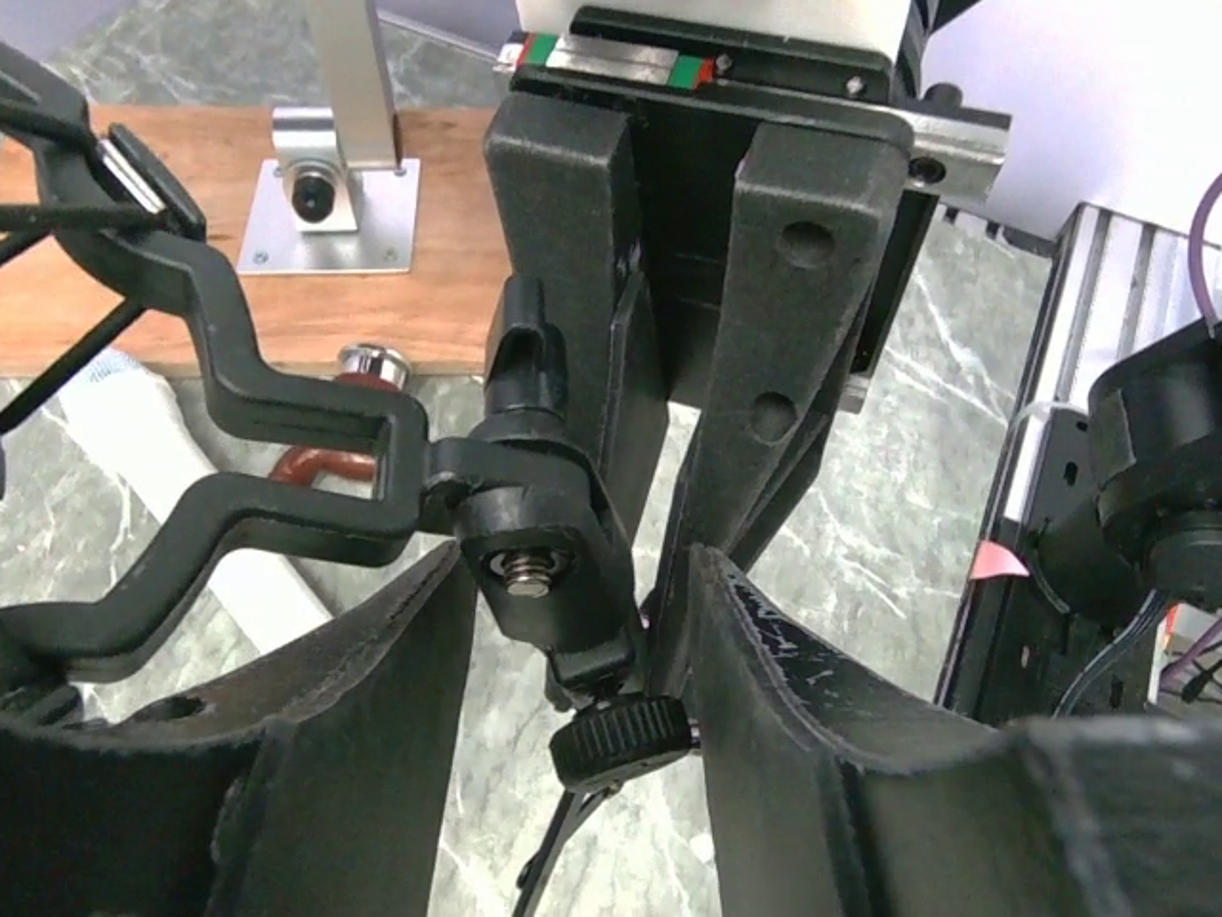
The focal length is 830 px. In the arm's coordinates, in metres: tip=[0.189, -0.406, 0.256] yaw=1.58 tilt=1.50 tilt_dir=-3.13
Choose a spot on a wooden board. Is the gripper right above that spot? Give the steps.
Wooden board: pixel (422, 310)
Going straight down, the gripper lands at: (567, 829)
Offset right in the picture ≈ -0.095 m
Offset up in the picture ≈ 0.268 m
Picture right, in the arm's axes = (cos(yaw), sin(yaw)) = (cos(1.58), sin(1.58)) = (-0.009, 1.000)
Picture up, in the arm's axes = (-sin(yaw), cos(yaw)) = (-1.000, -0.009)
Move = offset right × picture right + offset up × picture up = -0.095 × (-0.009, 1.000) + 0.268 × (-1.000, -0.009) = (-0.267, -0.097) m
New position = tip + move = (0.189, -0.406) + (-0.267, -0.097) = (-0.078, -0.503) m
Distance to move = √((-0.267)² + (-0.097)²) = 0.284 m
Lined up (within 0.02 m)? 0.284 ≥ 0.02, so no
